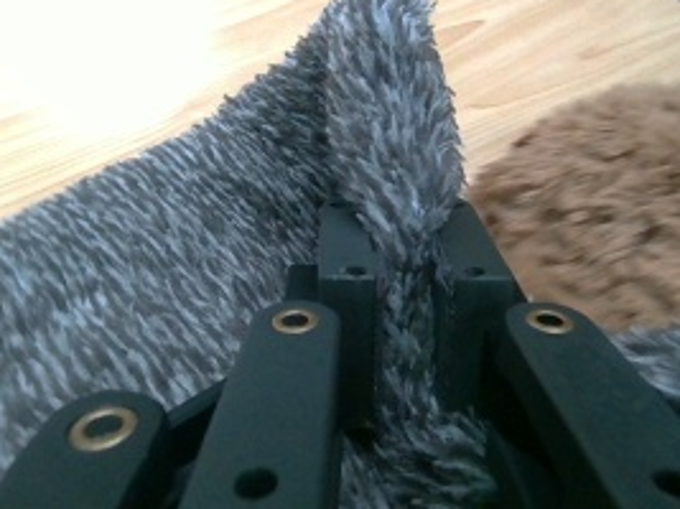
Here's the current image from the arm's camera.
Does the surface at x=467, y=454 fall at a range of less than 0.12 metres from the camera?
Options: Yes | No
Yes
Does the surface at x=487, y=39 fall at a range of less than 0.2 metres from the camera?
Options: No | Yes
No
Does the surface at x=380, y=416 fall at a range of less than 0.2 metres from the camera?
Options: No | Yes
Yes
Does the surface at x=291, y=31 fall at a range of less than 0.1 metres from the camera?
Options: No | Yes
No
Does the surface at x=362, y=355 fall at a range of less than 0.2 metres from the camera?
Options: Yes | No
Yes
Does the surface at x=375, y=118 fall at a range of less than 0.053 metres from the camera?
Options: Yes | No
No
